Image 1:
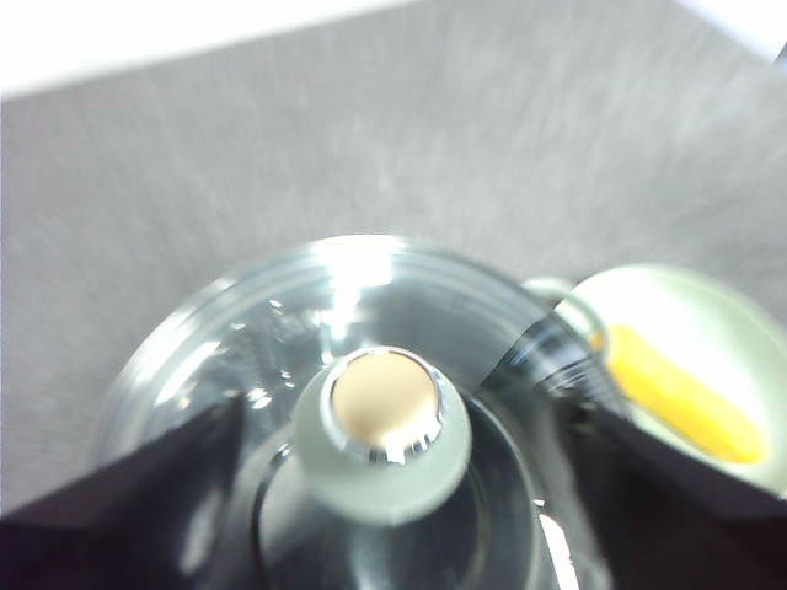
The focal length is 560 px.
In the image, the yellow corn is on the right.
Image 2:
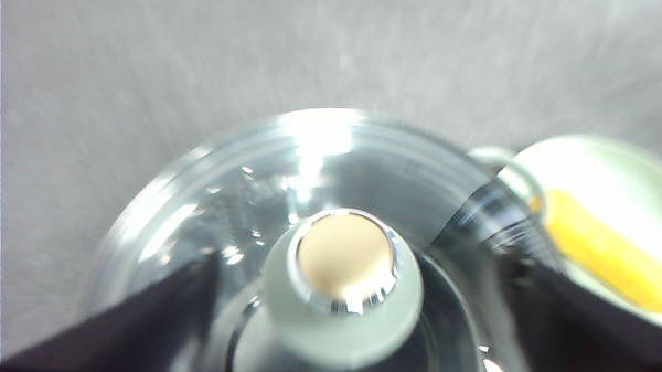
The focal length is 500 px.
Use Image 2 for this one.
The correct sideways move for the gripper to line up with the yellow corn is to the right.
